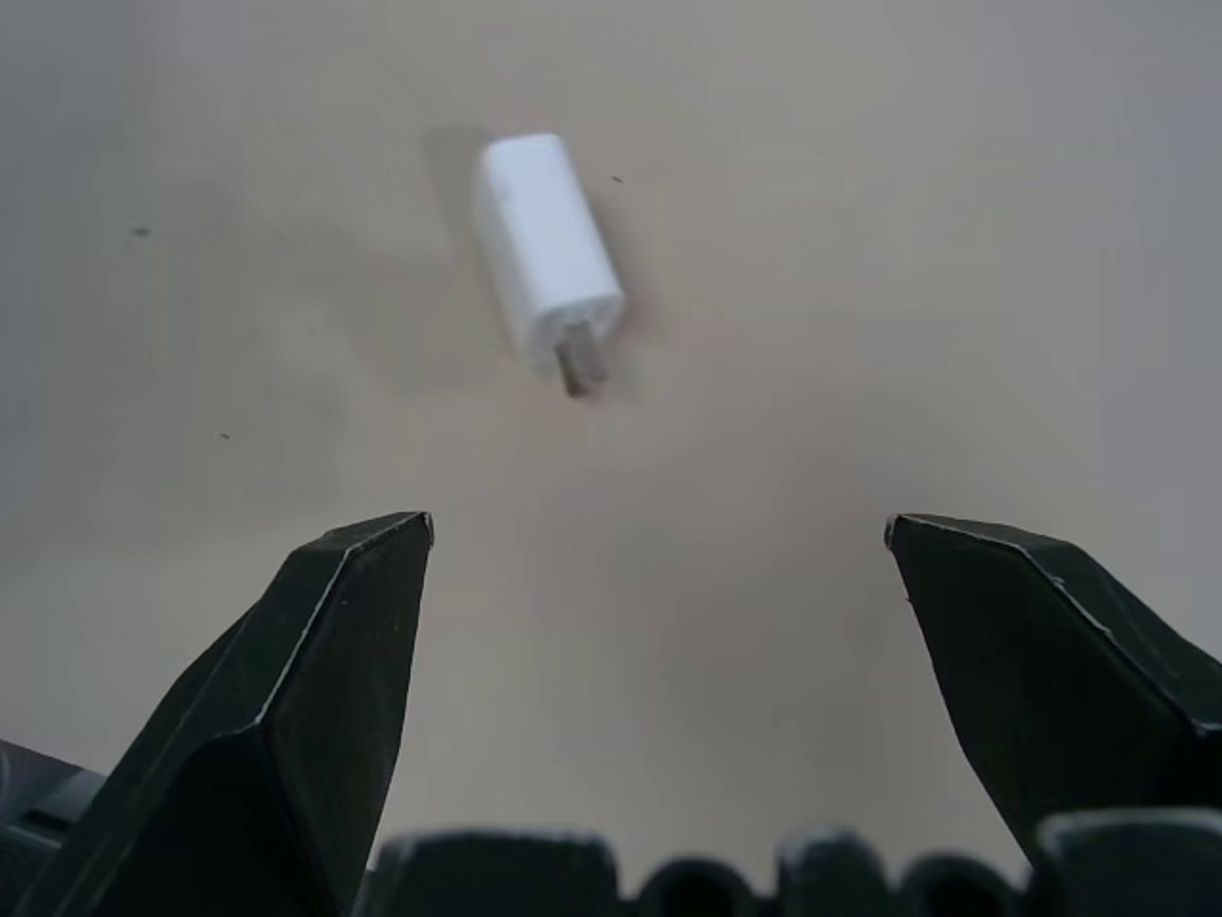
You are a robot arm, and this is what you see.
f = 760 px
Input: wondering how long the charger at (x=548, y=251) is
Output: 2.5 in
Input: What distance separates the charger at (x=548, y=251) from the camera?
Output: 6.8 in
